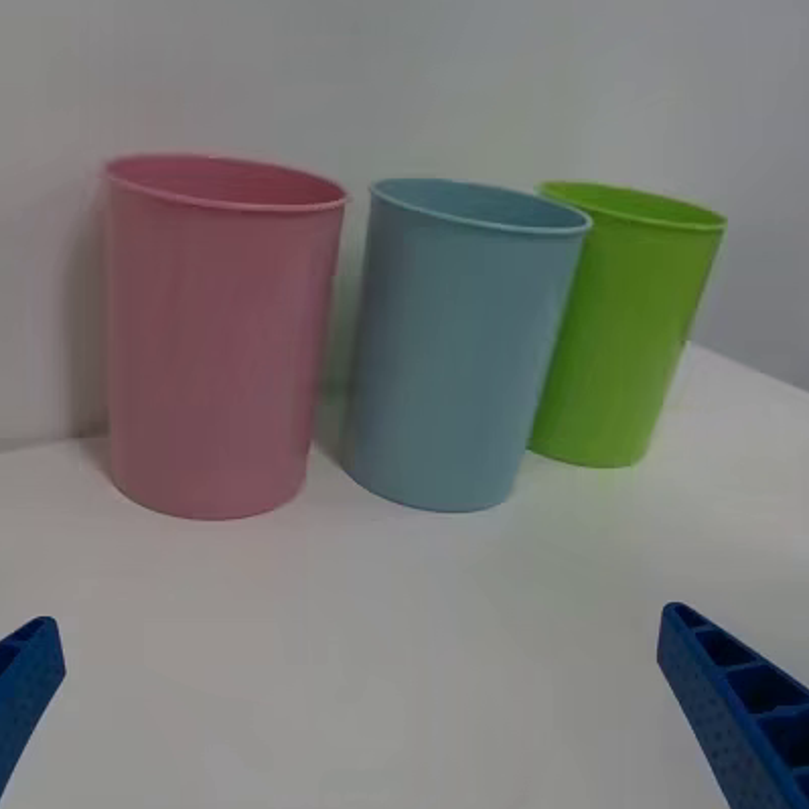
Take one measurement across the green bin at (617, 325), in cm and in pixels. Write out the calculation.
Physical size ≈ 26.2 cm
Edges: (623, 466), (634, 191)
Size in pixels = sqrt((634 - 623)^2 + (466 - 191)^2) = 275 px
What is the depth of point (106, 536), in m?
0.521
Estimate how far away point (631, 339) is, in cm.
65.3
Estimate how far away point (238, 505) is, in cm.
55.5
